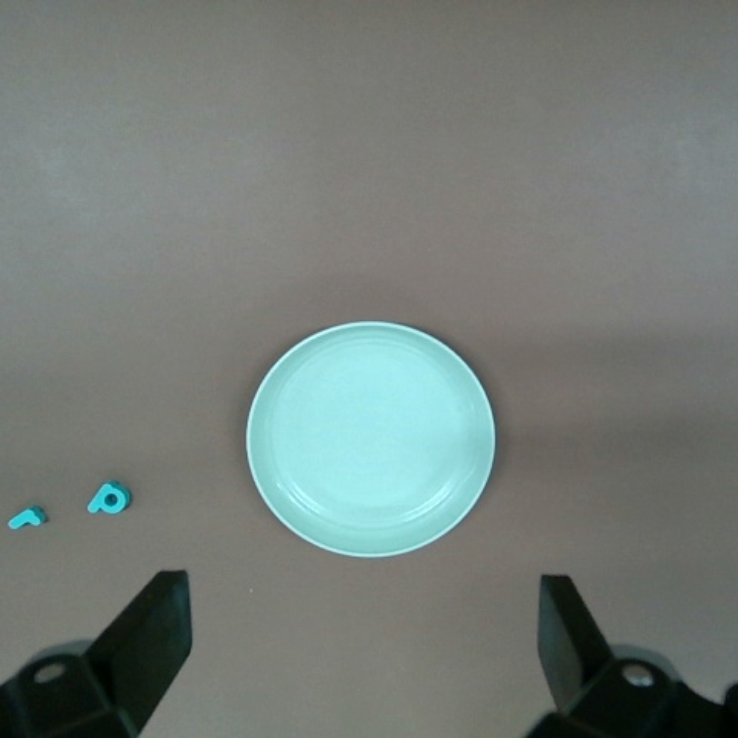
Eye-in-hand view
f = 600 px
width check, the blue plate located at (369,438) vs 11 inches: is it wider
No.
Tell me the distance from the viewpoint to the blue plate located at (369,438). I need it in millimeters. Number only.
502
